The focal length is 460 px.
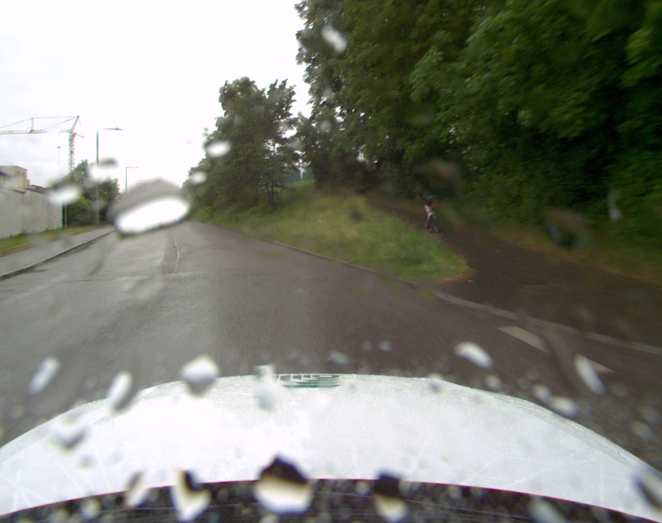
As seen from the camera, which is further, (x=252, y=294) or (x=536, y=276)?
(x=536, y=276)

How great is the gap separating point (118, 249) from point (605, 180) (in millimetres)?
14985

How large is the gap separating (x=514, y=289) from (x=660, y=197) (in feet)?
12.1

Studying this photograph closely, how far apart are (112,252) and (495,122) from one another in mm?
12959

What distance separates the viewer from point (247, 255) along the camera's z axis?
13024 millimetres

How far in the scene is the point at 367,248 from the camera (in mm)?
11611

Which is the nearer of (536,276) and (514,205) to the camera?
(536,276)

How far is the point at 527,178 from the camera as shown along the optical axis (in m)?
12.2

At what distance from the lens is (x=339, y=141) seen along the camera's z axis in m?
27.6

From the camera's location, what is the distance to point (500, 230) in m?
13.1

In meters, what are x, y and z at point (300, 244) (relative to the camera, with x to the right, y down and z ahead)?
(-1.04, -0.56, 14.75)

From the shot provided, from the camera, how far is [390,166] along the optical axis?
24.1m

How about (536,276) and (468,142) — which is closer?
(536,276)

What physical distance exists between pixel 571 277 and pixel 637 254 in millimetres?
1583

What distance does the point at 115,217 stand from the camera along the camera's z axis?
55684mm

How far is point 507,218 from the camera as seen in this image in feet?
42.9

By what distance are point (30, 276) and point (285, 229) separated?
1035cm

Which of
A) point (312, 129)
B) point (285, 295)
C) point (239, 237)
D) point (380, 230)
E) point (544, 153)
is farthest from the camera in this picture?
point (312, 129)

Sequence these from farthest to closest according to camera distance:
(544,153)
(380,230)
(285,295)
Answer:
(380,230) → (544,153) → (285,295)

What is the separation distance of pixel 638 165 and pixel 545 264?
95.8 inches

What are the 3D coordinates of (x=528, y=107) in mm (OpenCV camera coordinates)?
(3739, -2937, 8771)

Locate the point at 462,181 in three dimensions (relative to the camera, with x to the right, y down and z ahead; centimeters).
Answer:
(461, -285, 1647)

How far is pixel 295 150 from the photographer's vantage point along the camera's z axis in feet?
106
